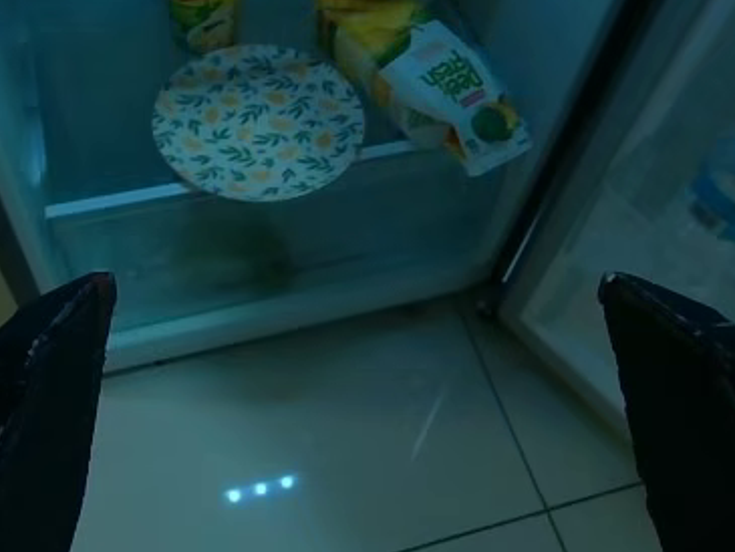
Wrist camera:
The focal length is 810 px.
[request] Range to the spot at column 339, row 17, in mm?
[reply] 559 mm
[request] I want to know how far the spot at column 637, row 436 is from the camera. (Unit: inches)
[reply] 4.3 in
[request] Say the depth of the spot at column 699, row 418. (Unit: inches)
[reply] 3.5 in
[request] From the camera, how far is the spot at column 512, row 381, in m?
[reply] 0.788 m
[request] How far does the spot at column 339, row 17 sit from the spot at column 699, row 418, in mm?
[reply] 514 mm
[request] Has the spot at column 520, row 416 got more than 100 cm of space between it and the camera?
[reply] no
